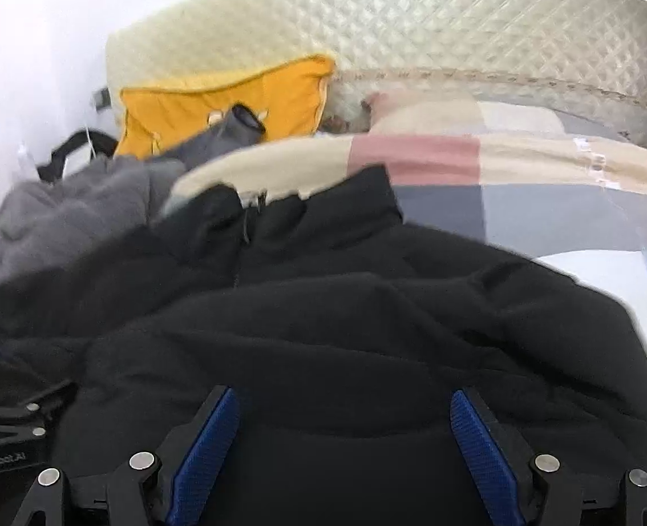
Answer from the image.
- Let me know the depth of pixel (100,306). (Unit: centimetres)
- approx. 23.5cm
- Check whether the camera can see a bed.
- yes
